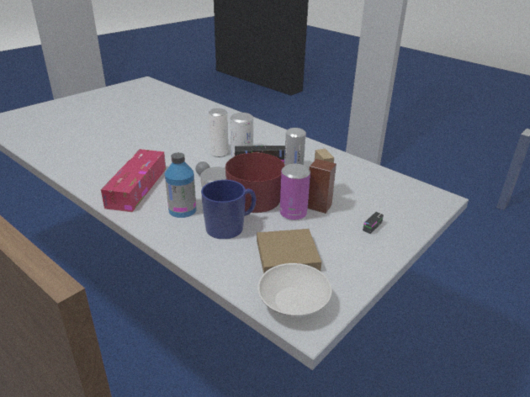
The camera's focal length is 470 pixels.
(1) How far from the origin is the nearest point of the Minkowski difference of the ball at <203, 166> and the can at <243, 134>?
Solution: Roughly 0.108 m
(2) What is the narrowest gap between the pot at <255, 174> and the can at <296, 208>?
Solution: Roughly 0.008 m
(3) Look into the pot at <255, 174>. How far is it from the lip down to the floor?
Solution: Roughly 0.089 m
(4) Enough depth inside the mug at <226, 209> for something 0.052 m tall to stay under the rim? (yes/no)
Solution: Yes
